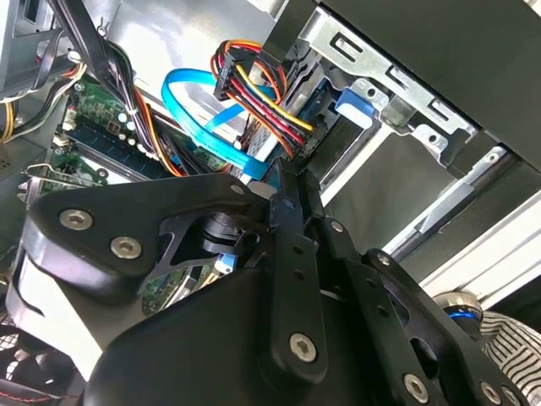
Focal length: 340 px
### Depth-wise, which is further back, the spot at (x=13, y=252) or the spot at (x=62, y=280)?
spot at (x=13, y=252)

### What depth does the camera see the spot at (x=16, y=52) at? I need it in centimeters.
19.7

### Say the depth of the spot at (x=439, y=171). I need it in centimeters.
17.2

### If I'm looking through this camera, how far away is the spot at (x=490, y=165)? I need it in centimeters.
14.3

